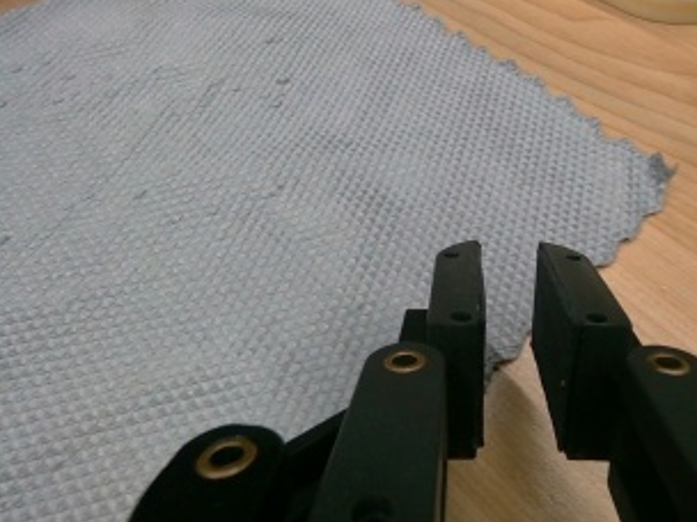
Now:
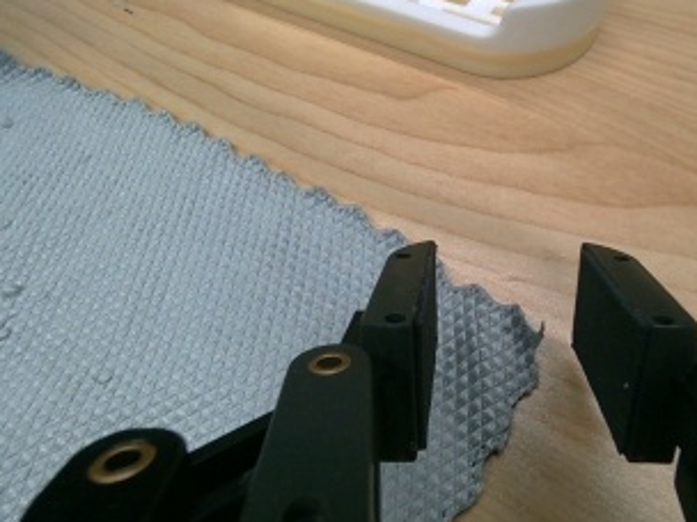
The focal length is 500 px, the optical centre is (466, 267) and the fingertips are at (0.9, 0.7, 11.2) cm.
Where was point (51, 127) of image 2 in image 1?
out of view
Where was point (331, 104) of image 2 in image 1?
[515, 12]
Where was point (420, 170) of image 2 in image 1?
[582, 66]
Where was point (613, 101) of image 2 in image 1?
out of view
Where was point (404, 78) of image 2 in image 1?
[574, 7]
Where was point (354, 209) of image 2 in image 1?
[533, 79]
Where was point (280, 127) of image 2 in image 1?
[476, 20]
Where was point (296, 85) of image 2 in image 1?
out of view
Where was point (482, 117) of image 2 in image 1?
[633, 43]
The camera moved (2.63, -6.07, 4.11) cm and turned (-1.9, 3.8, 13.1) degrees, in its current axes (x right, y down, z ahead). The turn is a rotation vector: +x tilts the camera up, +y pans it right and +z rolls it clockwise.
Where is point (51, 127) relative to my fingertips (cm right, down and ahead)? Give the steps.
In image 1: out of view, so can't triangulate
Depth ≈ 16.3 cm
Right of the camera ≈ -13.7 cm
Down from the camera ≈ -4.6 cm
From the fingertips = (right, down, depth) − fingertips = (-13.7, -4.6, 16.3) − (0.9, 0.7, 11.2) = (-14.6, -5.3, 5.1) cm
Between the fingers? no
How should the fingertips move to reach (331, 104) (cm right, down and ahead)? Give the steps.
In image 1: (515, 12)
Lens distortion: small
With the camera's turn undone = (515, 12) rotated by (1.9, -3.8, -13.1) degrees = (421, -10)
Parallax in y = -10 − 104 = -114 px
Pixels from centre = -10 − 267 = -277 px
Depth = (focal length × move down − pixels from centre × move ahead) / parallax = (500 × (-6.07) − (-277) × 4.11) / (-114) = (-3035 − (-1138.47)) / (-114) = -1896.53 / (-114) = 16.6 cm
Right of the camera = (x − centre x) × depth / focal length = (331 − 466) × 16.6 / 500 = -4.5 cm
Down from the camera = (y − centre y) × depth / focal length = (104 − 267) × 16.6 / 500 = -5.4 cm
From the fingertips = (right, down, depth) − fingertips = (-4.5, -5.4, 16.6) − (0.9, 0.7, 11.2) = (-5.4, -6.1, 5.4) cm
Between the fingers? no
